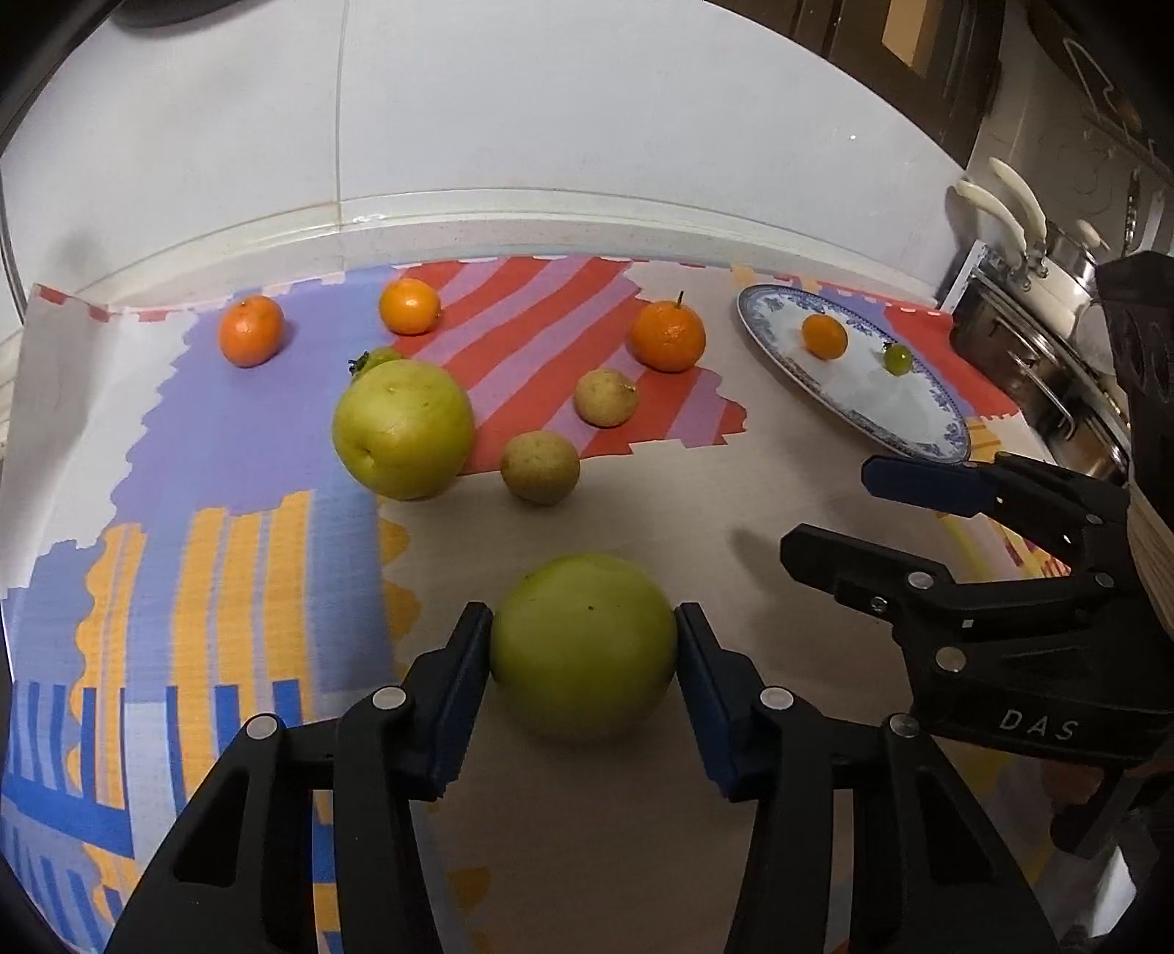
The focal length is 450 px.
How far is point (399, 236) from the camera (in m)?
0.24
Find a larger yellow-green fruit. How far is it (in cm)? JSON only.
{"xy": [402, 430], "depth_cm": 12.8}
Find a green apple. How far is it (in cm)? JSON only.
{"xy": [584, 646], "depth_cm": 8.6}
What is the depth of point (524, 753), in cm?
11.0
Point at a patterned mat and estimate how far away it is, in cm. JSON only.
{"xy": [221, 588], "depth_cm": 11.8}
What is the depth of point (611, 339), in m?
0.25
